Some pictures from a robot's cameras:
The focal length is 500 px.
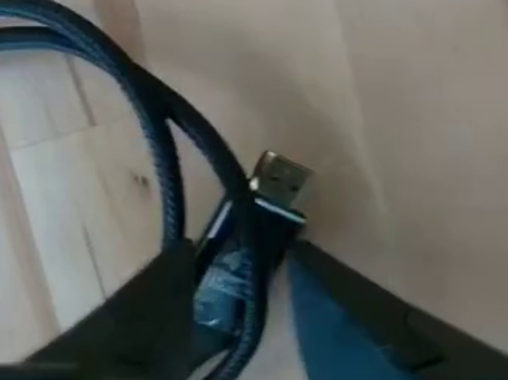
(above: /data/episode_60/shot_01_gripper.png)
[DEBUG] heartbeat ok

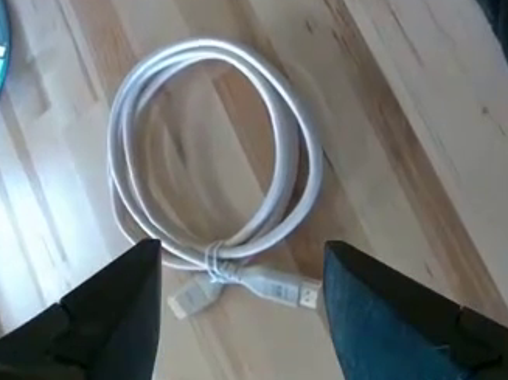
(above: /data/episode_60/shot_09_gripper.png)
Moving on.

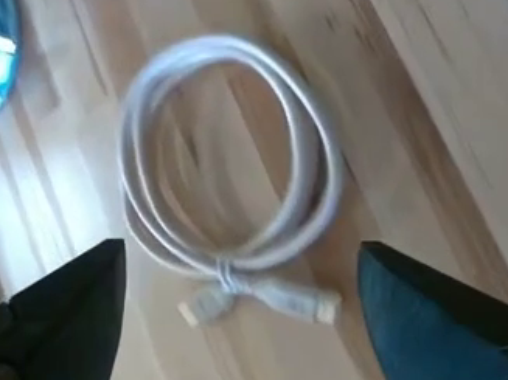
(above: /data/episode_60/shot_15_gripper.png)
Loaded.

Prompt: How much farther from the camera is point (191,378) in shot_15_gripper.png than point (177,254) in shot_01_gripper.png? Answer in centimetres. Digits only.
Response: 23

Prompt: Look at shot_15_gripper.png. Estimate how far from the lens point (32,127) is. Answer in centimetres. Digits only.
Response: 39

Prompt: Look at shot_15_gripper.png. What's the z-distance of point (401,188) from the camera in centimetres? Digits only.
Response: 25

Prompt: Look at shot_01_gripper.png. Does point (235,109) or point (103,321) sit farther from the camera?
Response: point (235,109)

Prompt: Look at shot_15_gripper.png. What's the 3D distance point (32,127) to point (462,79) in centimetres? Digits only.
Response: 32

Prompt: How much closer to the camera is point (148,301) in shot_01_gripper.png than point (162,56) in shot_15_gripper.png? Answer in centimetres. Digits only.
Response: 20

